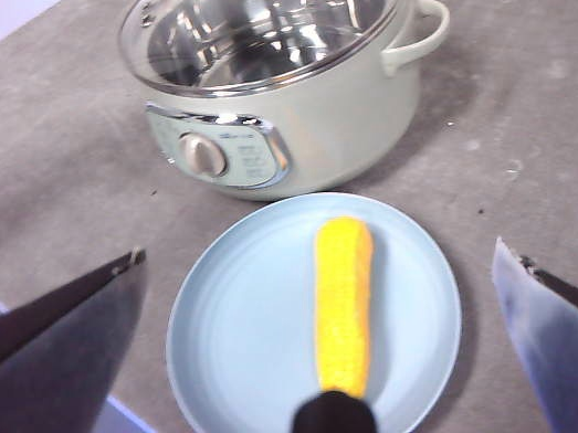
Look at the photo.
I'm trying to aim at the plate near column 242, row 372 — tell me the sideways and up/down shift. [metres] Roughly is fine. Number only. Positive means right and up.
[-0.06, -0.18]
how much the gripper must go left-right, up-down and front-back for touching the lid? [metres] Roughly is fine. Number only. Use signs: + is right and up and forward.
[-0.06, 0.04, 0.40]
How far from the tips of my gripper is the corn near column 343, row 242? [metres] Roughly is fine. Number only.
0.22
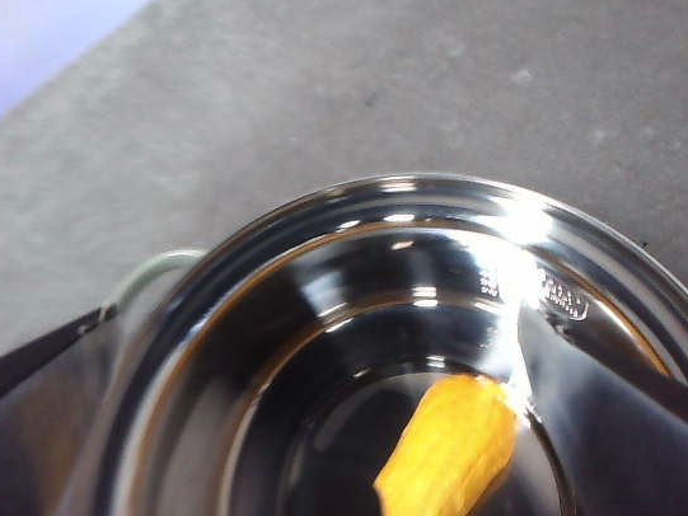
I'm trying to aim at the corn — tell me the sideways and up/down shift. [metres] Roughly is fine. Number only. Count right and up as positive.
[0.05, -0.10]
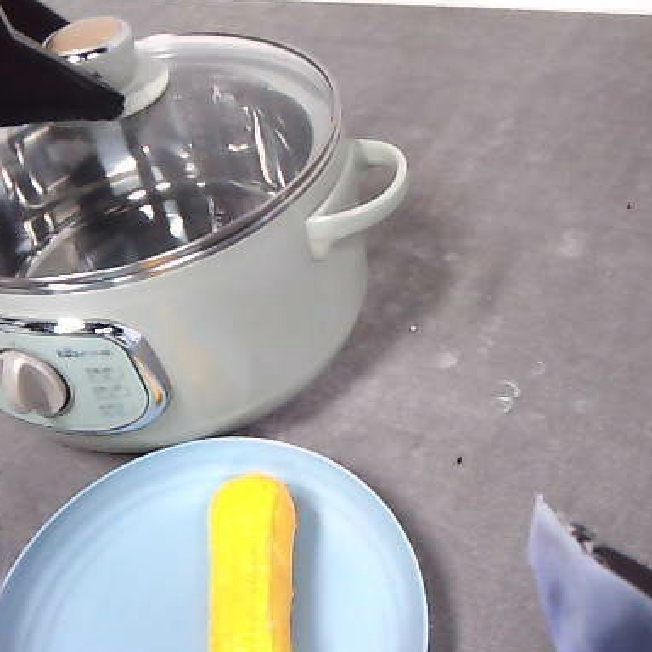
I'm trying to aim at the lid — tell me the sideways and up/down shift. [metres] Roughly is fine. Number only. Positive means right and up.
[-0.12, 0.00]
